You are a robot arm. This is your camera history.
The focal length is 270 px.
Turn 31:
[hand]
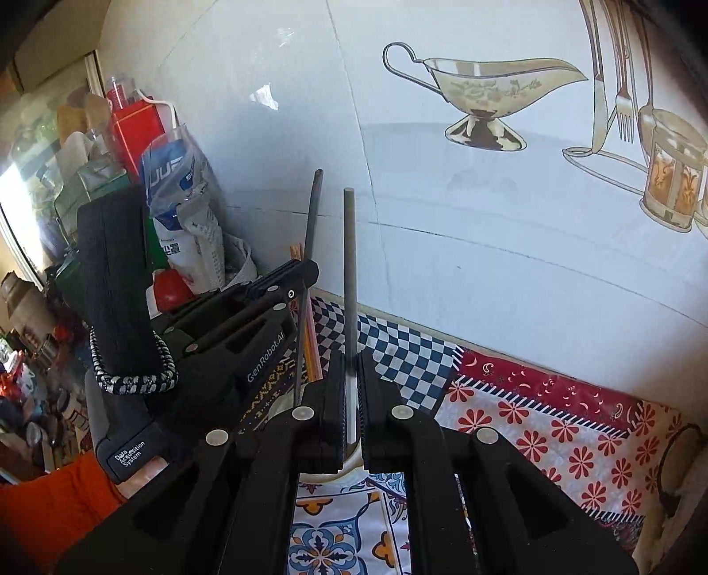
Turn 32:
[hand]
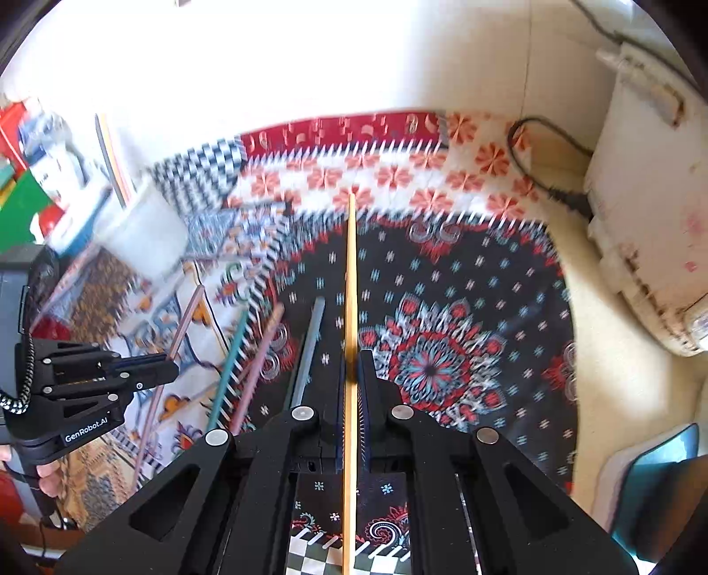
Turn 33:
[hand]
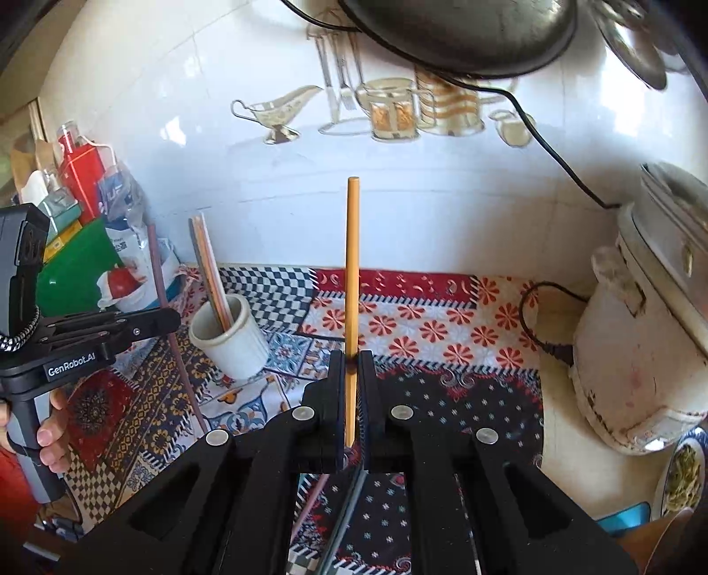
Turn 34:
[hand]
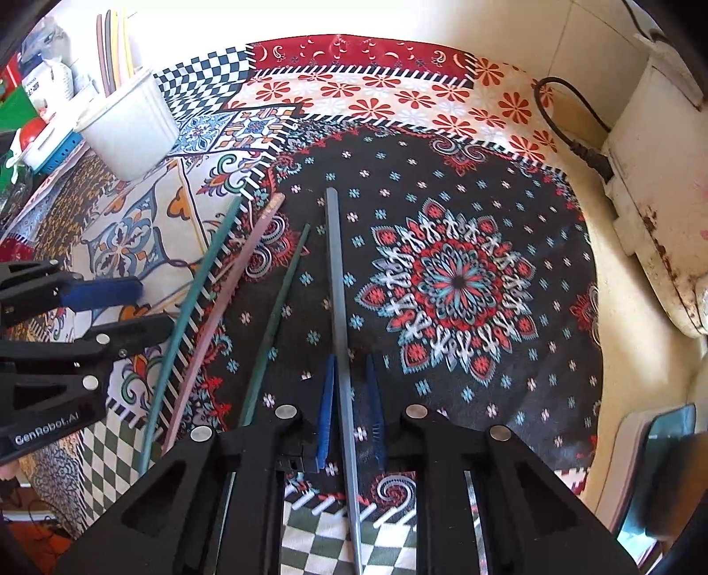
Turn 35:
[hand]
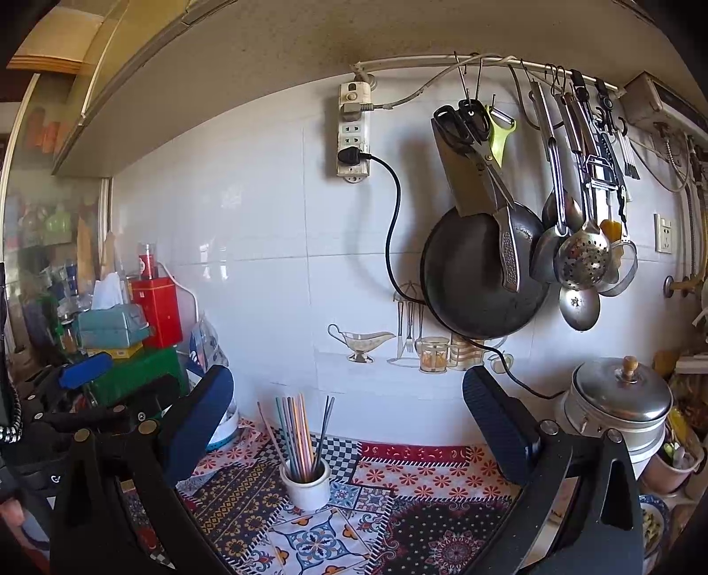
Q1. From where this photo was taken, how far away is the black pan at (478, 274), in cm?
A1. 37.4 centimetres

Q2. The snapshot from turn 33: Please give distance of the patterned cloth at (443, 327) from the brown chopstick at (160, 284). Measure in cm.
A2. 34.2 centimetres

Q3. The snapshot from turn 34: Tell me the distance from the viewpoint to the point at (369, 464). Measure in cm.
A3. 10.9 centimetres

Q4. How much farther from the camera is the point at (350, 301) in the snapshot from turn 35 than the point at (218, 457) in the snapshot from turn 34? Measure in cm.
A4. 46.1 centimetres

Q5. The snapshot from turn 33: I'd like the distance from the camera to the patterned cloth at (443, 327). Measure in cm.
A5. 36.5 centimetres

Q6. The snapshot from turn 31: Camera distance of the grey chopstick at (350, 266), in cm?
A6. 14.6 centimetres

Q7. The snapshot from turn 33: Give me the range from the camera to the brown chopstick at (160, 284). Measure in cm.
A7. 17.5 centimetres

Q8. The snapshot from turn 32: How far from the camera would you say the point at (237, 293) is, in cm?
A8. 22.3 centimetres

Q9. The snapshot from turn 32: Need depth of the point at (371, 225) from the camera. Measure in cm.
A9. 23.2 centimetres

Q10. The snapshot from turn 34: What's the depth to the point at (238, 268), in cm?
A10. 14.5 centimetres

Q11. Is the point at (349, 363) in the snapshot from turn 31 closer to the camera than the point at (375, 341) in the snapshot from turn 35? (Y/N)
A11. Y

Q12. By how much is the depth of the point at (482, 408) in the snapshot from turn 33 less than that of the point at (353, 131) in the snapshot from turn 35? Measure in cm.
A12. 15.8 centimetres

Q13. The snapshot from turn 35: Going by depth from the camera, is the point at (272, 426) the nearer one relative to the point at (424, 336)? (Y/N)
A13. N

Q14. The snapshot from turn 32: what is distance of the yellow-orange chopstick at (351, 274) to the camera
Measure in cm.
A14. 14.7 centimetres

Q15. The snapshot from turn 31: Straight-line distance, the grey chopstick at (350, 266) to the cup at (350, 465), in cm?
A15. 14.4 centimetres

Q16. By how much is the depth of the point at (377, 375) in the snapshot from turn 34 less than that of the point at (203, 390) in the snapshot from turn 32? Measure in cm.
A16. 8.5 centimetres

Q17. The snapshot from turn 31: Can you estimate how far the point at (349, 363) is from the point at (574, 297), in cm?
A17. 19.1 centimetres

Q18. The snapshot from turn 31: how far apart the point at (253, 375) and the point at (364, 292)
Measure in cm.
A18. 24.5 centimetres

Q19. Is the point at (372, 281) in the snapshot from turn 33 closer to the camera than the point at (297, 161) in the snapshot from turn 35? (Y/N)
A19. Y

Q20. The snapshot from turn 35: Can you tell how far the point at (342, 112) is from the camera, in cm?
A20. 41.0 centimetres

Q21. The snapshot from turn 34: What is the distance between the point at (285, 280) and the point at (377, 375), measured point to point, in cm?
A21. 7.1 centimetres

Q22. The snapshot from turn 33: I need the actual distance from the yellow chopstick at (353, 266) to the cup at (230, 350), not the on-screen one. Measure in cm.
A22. 25.3 centimetres

